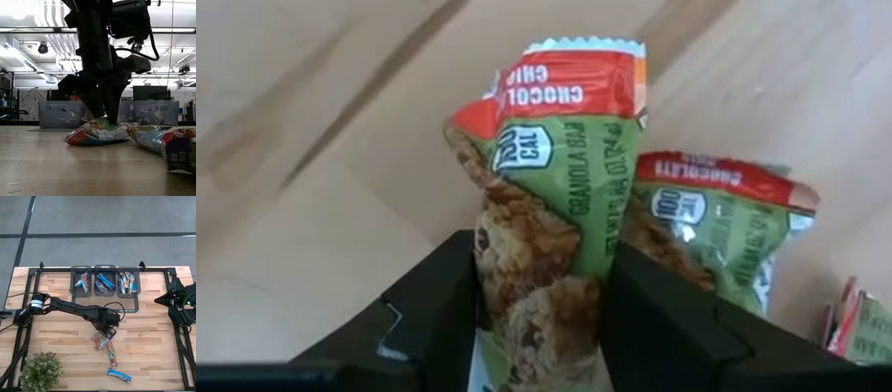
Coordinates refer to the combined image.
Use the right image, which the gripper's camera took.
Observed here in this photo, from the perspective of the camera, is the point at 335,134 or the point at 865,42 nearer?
the point at 335,134

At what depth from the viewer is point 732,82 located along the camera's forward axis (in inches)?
5.09

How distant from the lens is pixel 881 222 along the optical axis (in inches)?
5.95

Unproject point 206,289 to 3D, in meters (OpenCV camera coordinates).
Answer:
(-0.078, 0.022, 0.114)

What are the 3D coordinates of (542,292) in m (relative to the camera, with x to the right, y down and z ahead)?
(-0.001, 0.016, 0.088)

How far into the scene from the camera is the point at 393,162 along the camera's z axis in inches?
4.55

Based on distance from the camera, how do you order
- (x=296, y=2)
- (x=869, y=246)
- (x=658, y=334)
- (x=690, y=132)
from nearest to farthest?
(x=658, y=334)
(x=296, y=2)
(x=690, y=132)
(x=869, y=246)

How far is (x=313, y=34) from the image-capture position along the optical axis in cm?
10.4

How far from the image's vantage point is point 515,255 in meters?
0.09

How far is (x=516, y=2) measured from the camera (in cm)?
11.2

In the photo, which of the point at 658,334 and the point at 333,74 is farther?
the point at 333,74

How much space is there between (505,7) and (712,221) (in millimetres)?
64

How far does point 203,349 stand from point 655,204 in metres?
0.11

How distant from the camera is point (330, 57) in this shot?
10.6 centimetres

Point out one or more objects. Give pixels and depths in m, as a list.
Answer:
- green-and-red granola bar [550, 214]: 0.086 m

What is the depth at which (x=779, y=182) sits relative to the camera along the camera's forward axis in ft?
0.38

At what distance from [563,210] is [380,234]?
0.05 metres

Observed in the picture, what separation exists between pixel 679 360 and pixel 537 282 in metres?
0.03
